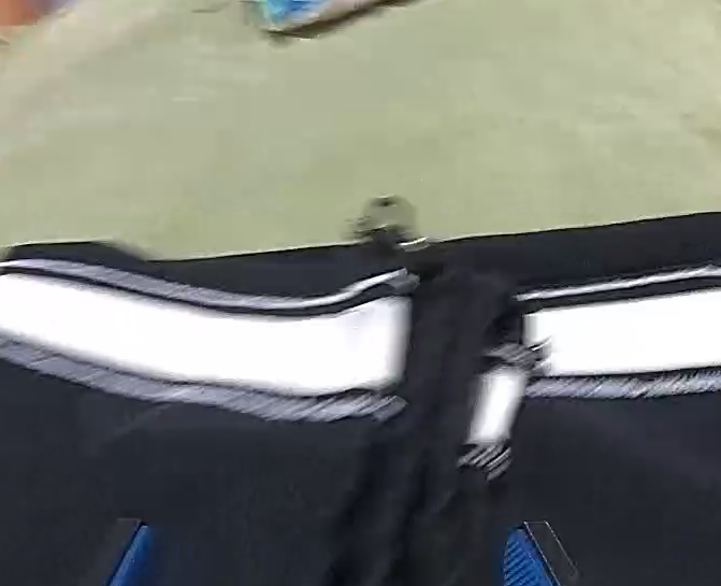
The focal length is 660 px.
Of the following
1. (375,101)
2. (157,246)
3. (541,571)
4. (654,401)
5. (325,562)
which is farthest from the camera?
(375,101)

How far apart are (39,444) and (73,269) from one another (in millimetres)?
88

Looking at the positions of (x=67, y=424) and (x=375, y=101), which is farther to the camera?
(x=375, y=101)

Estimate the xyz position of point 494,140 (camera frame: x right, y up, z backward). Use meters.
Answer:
(0.075, 0.086, -0.360)

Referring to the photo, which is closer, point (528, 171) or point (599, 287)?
point (599, 287)

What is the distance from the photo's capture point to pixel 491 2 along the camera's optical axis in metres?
0.554

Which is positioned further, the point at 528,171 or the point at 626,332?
the point at 528,171

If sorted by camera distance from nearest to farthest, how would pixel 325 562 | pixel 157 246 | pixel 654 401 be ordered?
pixel 325 562
pixel 654 401
pixel 157 246

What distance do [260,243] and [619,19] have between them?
0.361 meters

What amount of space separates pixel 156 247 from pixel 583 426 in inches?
9.93

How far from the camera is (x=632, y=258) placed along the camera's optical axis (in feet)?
0.709

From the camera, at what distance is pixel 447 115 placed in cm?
39.4

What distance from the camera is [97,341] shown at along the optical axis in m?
0.233

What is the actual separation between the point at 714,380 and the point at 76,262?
24.8 centimetres

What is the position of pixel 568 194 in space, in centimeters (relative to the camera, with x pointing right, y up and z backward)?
(10.0, 4.9, -30.6)

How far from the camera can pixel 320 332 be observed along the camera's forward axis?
0.215 meters

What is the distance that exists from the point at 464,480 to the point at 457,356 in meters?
0.040

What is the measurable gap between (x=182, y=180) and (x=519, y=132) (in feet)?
0.680

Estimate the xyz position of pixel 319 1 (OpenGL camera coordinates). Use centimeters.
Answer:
(-3.4, 26.4, -55.9)

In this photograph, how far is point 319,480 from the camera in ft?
0.561

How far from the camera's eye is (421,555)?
0.152m

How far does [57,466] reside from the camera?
0.195 m

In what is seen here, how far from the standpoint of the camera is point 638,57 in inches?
16.49
